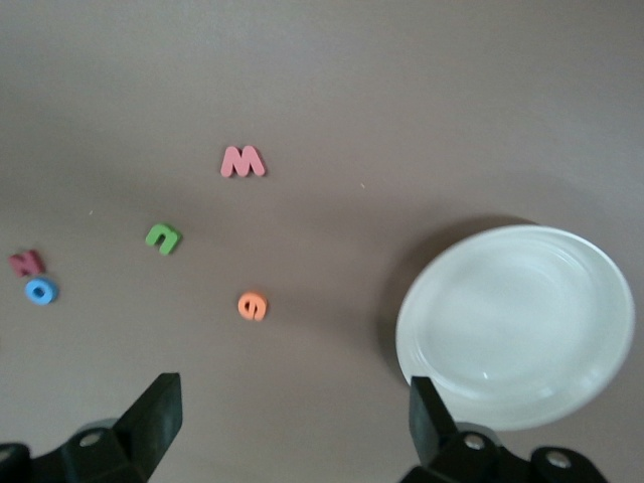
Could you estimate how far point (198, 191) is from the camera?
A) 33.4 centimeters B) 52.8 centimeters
A) 33.4 centimeters
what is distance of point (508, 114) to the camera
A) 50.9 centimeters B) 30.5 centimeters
B) 30.5 centimeters
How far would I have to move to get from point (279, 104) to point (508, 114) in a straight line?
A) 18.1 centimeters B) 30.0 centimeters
A) 18.1 centimeters
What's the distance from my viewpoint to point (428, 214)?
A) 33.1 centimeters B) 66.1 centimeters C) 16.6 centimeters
A) 33.1 centimeters
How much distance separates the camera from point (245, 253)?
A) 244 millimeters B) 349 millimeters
B) 349 millimeters
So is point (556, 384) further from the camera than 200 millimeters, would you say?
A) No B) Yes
B) Yes
